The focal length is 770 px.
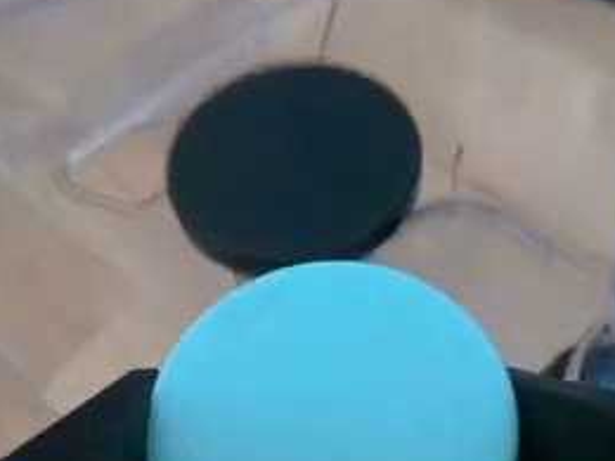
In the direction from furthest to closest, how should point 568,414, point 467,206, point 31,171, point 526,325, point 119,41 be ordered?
point 119,41 → point 31,171 → point 467,206 → point 526,325 → point 568,414

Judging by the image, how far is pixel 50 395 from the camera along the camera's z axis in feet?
0.75

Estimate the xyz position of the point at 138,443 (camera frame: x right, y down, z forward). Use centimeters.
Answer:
(-1.9, 2.4, 8.6)

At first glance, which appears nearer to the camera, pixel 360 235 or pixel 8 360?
pixel 360 235

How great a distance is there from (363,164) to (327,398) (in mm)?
58

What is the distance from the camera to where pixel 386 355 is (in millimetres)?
92

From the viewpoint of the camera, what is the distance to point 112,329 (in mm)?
239

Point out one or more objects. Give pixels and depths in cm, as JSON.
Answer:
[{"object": "teal-topped sand timer", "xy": [332, 445], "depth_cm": 8.6}]

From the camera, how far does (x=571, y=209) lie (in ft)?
0.81

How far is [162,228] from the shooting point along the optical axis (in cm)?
26.0

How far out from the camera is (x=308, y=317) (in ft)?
0.32

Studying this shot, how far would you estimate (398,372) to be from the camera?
3.58 inches

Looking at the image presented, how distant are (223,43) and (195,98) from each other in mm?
29

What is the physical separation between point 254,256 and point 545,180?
15.3cm

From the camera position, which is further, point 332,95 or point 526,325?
point 526,325

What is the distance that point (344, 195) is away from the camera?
0.441 ft

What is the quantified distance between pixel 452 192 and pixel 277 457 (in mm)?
181

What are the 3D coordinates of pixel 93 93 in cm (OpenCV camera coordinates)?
(-8.4, -5.3, 29.9)
